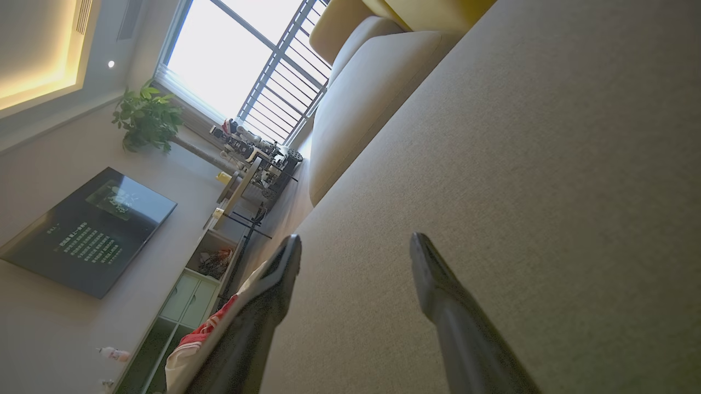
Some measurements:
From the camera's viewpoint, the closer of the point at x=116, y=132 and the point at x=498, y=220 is the point at x=498, y=220.
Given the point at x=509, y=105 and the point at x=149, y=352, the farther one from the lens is the point at x=149, y=352.
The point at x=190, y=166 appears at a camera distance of 11.2 ft.
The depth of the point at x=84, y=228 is 7.3 ft.
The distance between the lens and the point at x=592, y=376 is 0.4 ft.
